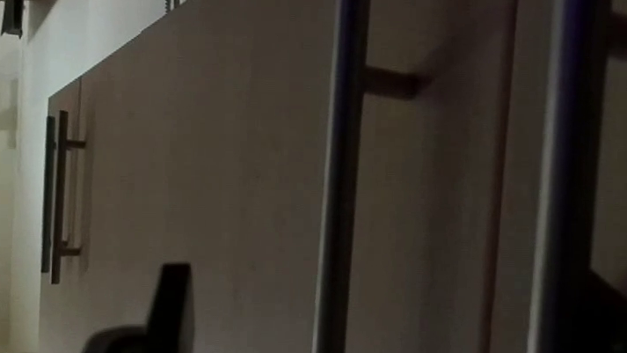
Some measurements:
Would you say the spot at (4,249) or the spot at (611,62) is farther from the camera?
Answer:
the spot at (4,249)
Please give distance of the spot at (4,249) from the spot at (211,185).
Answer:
439.7 cm
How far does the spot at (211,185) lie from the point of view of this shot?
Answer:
39.1 cm
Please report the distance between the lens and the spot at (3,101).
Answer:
419.8 cm
